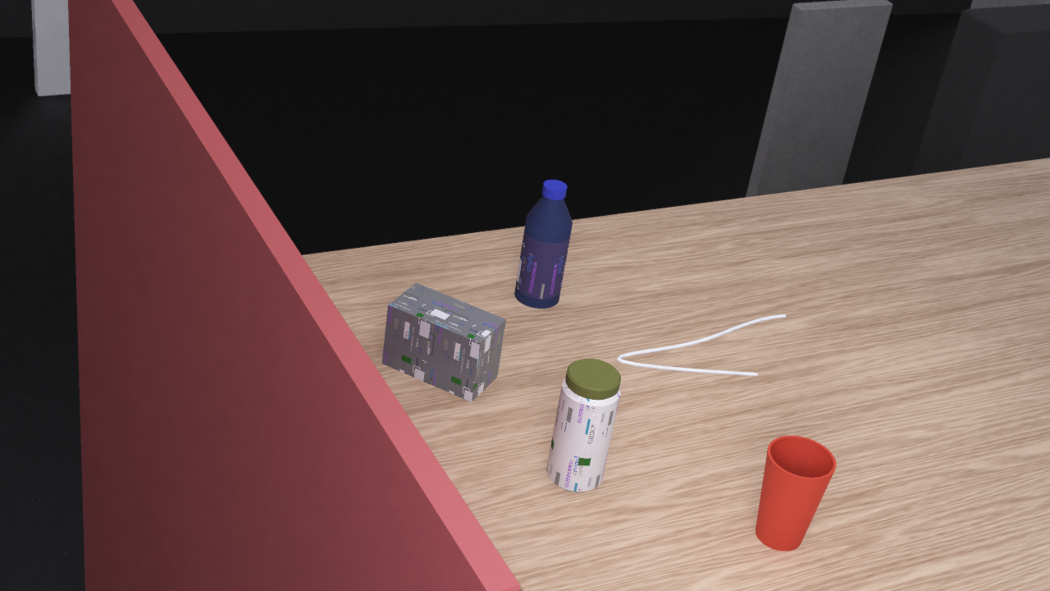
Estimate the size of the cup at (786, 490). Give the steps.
True size ≈ 12.2 cm
Opposite edges: (762, 543), (810, 439)
Size in pixels = √((810 - 762)² + (543 - 439)²) = 115 px
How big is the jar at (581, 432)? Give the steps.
True size ≈ 14.9 cm
Opposite edges: (570, 491), (596, 360)
Size in pixels = √((596 - 570)² + (491 - 360)²) = 134 px
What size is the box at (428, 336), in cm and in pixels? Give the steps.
True size ≈ 14.3 cm
Opposite edges: (386, 319), (499, 365)
Size in pixels = √((499 - 386)² + (365 - 319)²) = 122 px
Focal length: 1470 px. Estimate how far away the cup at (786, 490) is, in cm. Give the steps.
Depth = focal length · true size / size in pixels = 1470 · 12.2 / 115 = 155.9 cm
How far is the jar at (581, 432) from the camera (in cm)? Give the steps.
Depth = focal length · true size / size in pixels = 1470 · 14.9 / 134 = 163.5 cm
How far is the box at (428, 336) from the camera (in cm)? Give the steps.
Depth = focal length · true size / size in pixels = 1470 · 14.3 / 122 = 172.3 cm
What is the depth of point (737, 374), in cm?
184.1
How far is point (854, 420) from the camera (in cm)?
179.4
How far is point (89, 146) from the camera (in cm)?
163.8
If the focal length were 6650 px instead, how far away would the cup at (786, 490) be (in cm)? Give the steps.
Depth = focal length · true size / size in pixels = 6650 · 12.2 / 115 = 705.5 cm
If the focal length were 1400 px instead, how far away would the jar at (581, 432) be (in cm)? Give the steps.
Depth = focal length · true size / size in pixels = 1400 · 14.9 / 134 = 155.7 cm
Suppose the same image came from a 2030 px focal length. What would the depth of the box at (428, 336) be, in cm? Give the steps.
Depth = focal length · true size / size in pixels = 2030 · 14.3 / 122 = 237.9 cm
